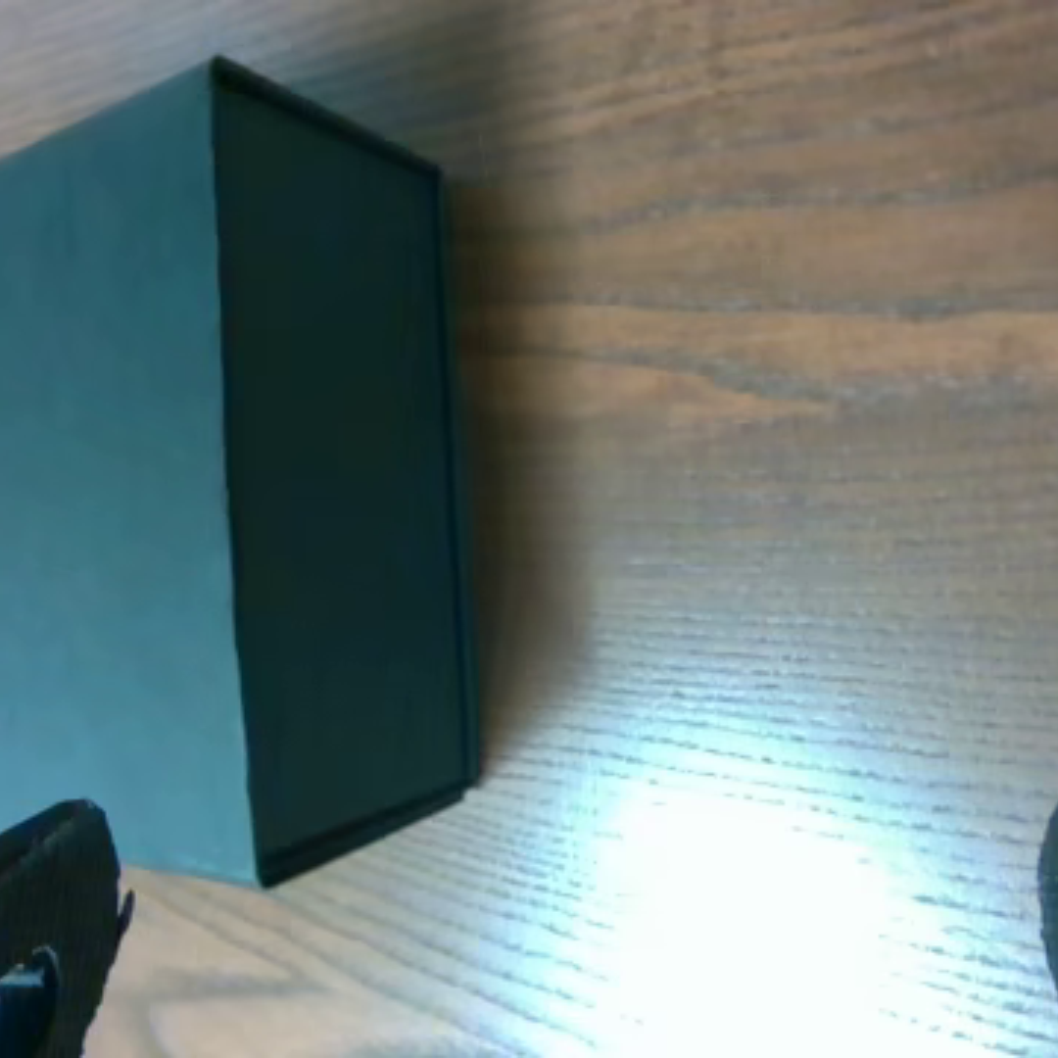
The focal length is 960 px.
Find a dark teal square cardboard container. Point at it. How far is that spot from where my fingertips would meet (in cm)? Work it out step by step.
Where the fingertips would meet: pixel (561, 874), depth: about 9.5 cm
Dark teal square cardboard container: pixel (133, 527), depth: about 21.8 cm
Forward = object depth - fingertip depth = 21.8 - 9.5 = 12.3 cm
Right of the fingertips: about -9.9 cm
Down from the fingertips: about -3.4 cm
Straight-line distance = sqrt(forward^2 + right^2 + down^2) = sqrt(12.3^2 + (-9.9)^2 + (-3.4)^2) = 16.2 cm
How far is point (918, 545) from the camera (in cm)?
21.1
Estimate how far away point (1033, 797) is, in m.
0.20
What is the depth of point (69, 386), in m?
0.23
